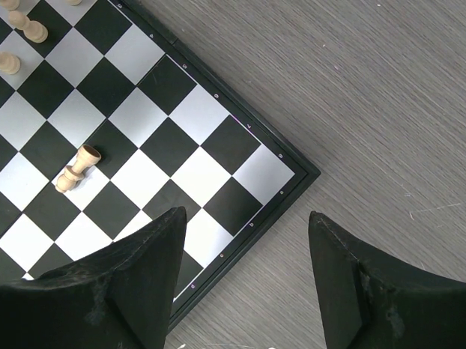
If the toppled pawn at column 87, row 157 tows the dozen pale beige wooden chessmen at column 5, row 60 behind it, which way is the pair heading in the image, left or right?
Right.
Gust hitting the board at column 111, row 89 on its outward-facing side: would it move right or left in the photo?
Right.
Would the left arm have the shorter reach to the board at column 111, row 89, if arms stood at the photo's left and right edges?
Yes.
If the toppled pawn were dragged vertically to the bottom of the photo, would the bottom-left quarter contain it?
Yes.
